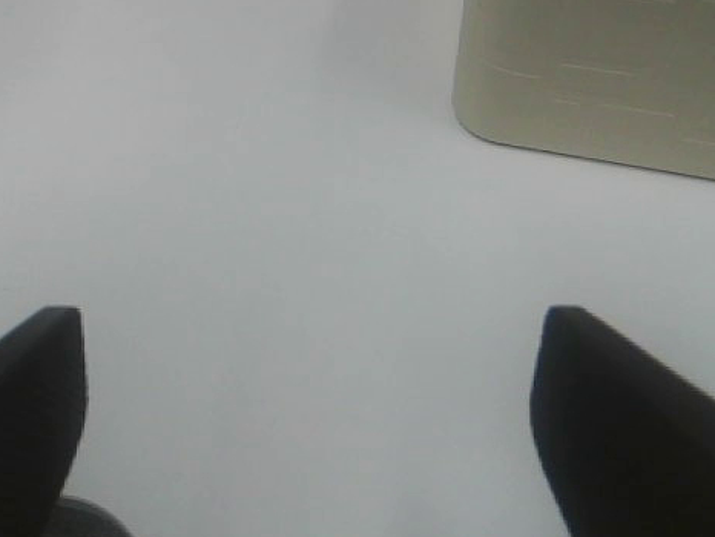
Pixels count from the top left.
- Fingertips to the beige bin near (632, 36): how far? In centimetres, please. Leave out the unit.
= 31.2
